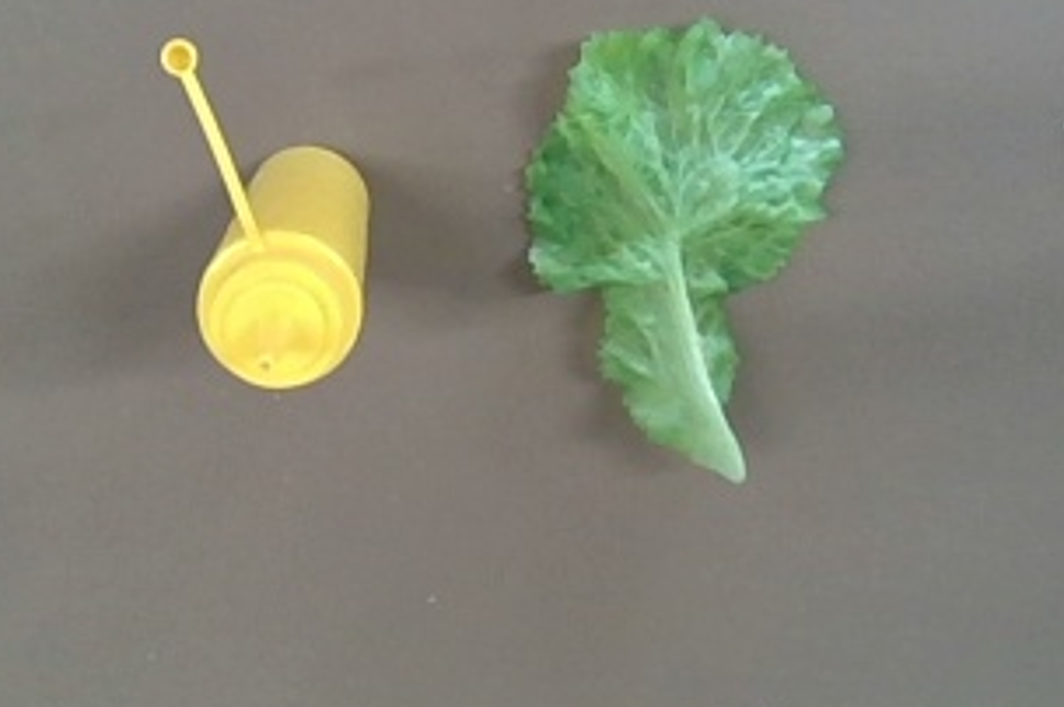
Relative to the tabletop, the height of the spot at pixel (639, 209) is 2.0 centimeters.
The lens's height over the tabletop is 51.4 centimeters.
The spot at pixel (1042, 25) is 0.0 centimeters above the tabletop.
